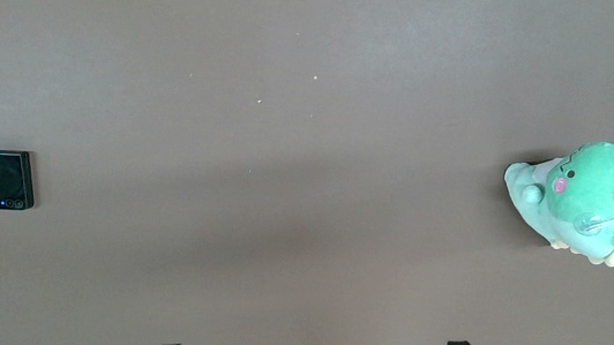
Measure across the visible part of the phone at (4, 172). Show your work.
Real size ~ 8.5 cm
Edges: (4, 151), (4, 209)
Size in pixels = 209 - 151 = 58 px
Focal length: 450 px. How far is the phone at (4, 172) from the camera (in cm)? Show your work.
Distance from the camera = focal length * real size / size in pixels = 450 * 8.5 / 58 = 65.9 cm
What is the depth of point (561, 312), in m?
0.666
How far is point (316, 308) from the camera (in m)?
0.677
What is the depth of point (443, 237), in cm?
64.5
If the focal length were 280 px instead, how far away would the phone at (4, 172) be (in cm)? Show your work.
Distance from the camera = focal length * real size / size in pixels = 280 * 8.5 / 58 = 41.0 cm
